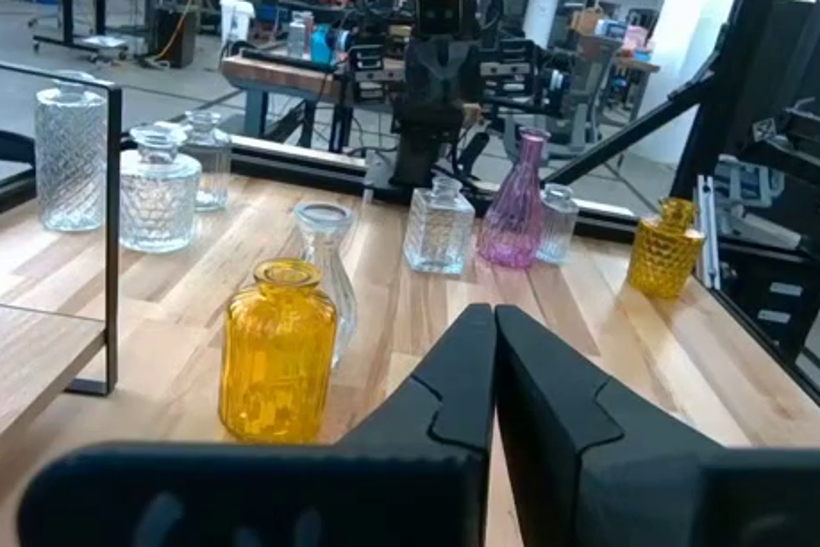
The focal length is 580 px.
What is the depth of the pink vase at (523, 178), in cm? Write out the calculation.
Real span ~ 14.8 cm
Edge pixels: (504, 265), (534, 129)
Span in pixels = sqrt((534 - 504)**2 + (265 - 129)**2) = 139 px
Depth = focal length * real span / span in pixels = 580 * 14.8 / 139 = 61.8 cm
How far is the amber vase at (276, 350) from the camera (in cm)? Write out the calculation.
Real span ~ 5.7 cm
Edge pixels: (224, 345), (330, 357)
Span in pixels = sqrt((330 - 224)**2 + (357 - 345)**2) = 107 px
Depth = focal length * real span / span in pixels = 580 * 5.7 / 107 = 30.9 cm
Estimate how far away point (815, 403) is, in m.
0.486
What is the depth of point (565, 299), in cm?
58.1
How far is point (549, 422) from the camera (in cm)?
7.0
